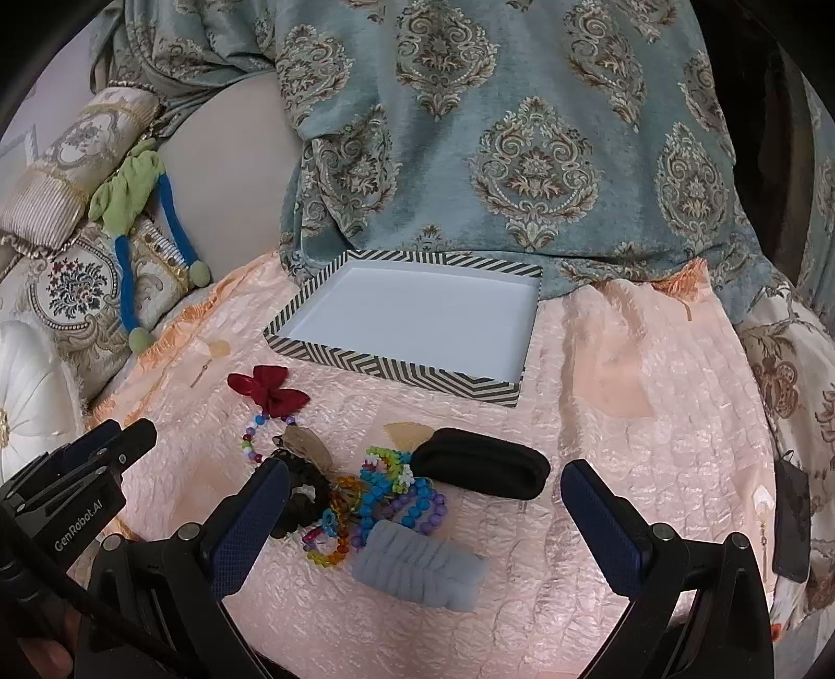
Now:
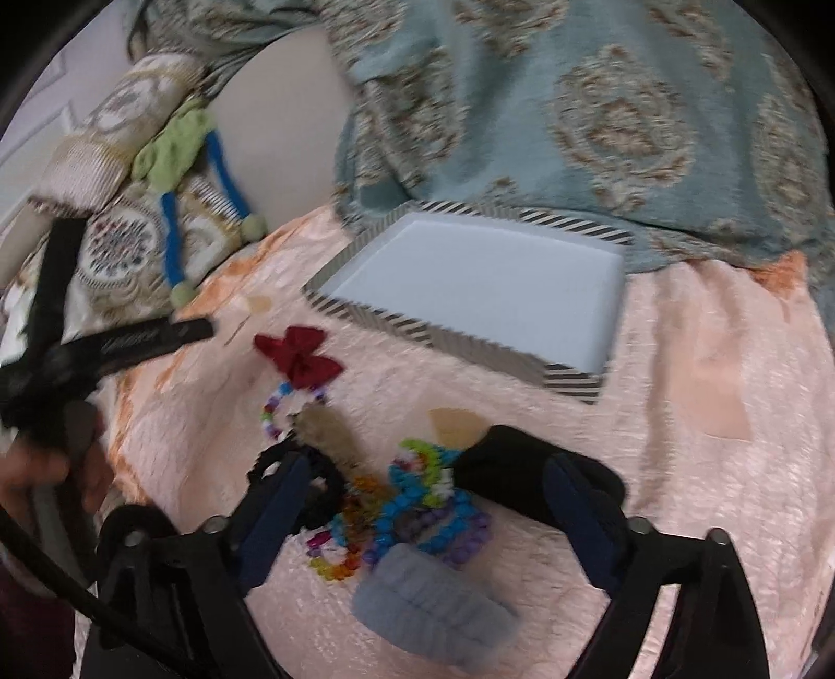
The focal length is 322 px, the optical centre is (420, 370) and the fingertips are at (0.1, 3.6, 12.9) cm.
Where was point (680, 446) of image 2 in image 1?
[588, 427]
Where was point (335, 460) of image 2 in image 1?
[319, 467]
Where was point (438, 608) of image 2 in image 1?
[421, 560]
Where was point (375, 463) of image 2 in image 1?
[347, 469]
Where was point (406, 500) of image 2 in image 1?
[380, 490]
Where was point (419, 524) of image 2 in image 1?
[390, 509]
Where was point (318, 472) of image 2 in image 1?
[304, 478]
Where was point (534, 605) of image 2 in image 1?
[492, 556]
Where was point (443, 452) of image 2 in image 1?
[401, 454]
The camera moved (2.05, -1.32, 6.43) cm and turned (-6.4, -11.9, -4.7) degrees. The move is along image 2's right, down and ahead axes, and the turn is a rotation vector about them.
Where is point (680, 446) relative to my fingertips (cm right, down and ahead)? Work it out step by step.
Same point in image 1: (588, 427)
Lens distortion: too large to triangulate
Depth ≈ 16.4 cm
Right of the camera ≈ 17.9 cm
Down from the camera ≈ 5.2 cm
From the fingertips = (right, down, depth) − fingertips = (17.9, 5.2, 16.4) − (0.1, 3.6, 12.9) = (17.8, 1.6, 3.5) cm
Between the fingers? no
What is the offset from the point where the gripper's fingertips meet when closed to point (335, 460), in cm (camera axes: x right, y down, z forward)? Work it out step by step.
Same point in image 1: (319, 467)
Lens distortion: too large to triangulate
Depth ≈ 19.9 cm
Right of the camera ≈ -5.5 cm
Down from the camera ≈ 5.8 cm
From the fingertips = (right, down, depth) − fingertips = (-5.5, 5.8, 19.9) − (0.1, 3.6, 12.9) = (-5.6, 2.2, 7.0) cm
Between the fingers? no
